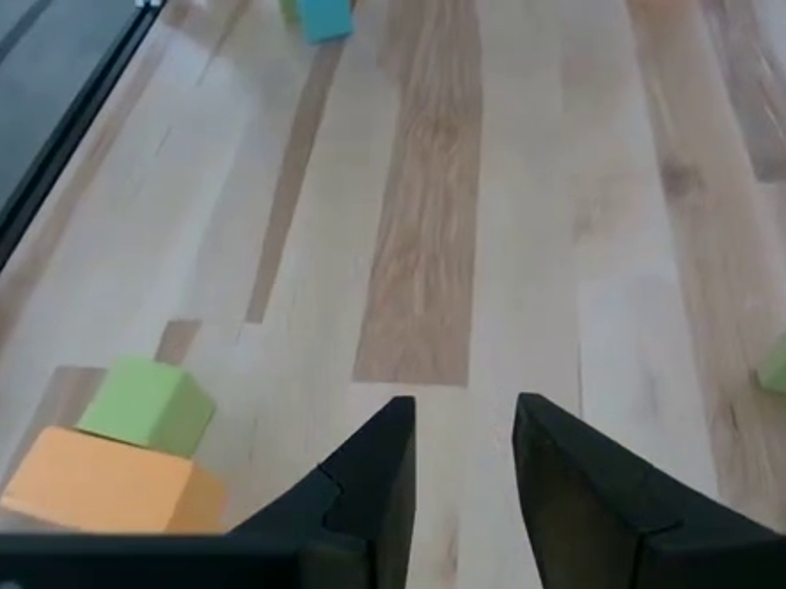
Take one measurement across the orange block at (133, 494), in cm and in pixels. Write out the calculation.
Real size: about 6.7 cm
Opposite edges: (19, 466), (217, 516)
Size in pixels = sqrt((217 - 19)^2 + (516 - 466)^2) = 204 px
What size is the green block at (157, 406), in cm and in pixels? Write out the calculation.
Real size: about 4.0 cm
Opposite edges: (98, 390), (208, 420)
Size in pixels = sqrt((208 - 98)^2 + (420 - 390)^2) = 114 px
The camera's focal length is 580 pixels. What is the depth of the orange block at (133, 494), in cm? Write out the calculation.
Depth = focal length * real size / size in pixels = 580 * 6.7 / 204 = 19.0 cm
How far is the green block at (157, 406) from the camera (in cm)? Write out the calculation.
Depth = focal length * real size / size in pixels = 580 * 4.0 / 114 = 20.4 cm
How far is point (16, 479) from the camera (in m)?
0.190
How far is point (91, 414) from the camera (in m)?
0.201
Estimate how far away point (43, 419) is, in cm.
23.6
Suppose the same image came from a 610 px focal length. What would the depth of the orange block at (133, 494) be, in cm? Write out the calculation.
Depth = focal length * real size / size in pixels = 610 * 6.7 / 204 = 20.0 cm
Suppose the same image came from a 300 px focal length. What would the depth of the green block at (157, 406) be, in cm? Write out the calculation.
Depth = focal length * real size / size in pixels = 300 * 4.0 / 114 = 10.5 cm
